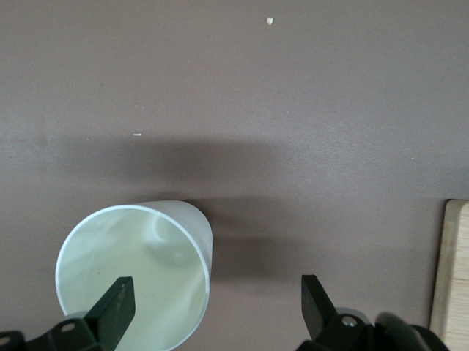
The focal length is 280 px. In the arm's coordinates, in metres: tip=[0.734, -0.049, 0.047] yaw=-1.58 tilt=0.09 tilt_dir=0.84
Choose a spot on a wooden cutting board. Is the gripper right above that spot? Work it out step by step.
Wooden cutting board: pixel (450, 314)
Spot straight below the gripper: (217, 279)
Gap right in the image ≈ 0.155 m
Gap up in the image ≈ -0.039 m
Image right, in the arm's axes = (cos(yaw), sin(yaw)) = (cos(-1.58), sin(-1.58)) = (-0.009, -1.000)
Image up, in the arm's axes = (-sin(yaw), cos(yaw)) = (1.000, -0.009)
Move = gap right * image right + gap up * image up = 0.155 * (-0.009, -1.000) + (-0.039) * (1.000, -0.009) = (-0.040, -0.155) m
New position = tip + move = (0.734, -0.049) + (-0.040, -0.155) = (0.694, -0.204) m
Distance to move = sqrt((-0.040)^2 + (-0.155)^2) = 0.160 m
Lined up (within 0.02 m)? 0.160 >= 0.02, so no
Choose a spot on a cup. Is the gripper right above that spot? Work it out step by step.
Cup: pixel (157, 241)
Spot straight below the gripper: (217, 279)
Gap right in the image ≈ -0.053 m
Gap up in the image ≈ 0.008 m
Image right, in the arm's axes = (cos(yaw), sin(yaw)) = (cos(-1.58), sin(-1.58)) = (-0.009, -1.000)
Image up, in the arm's axes = (-sin(yaw), cos(yaw)) = (1.000, -0.009)
Move = gap right * image right + gap up * image up = -0.053 * (-0.009, -1.000) + 0.008 * (1.000, -0.009) = (0.008, 0.053) m
New position = tip + move = (0.734, -0.049) + (0.008, 0.053) = (0.742, 0.004) m
Distance to move = sqrt(0.008^2 + 0.053^2) = 0.054 m
Lined up (within 0.02 m)? 0.054 >= 0.02, so no
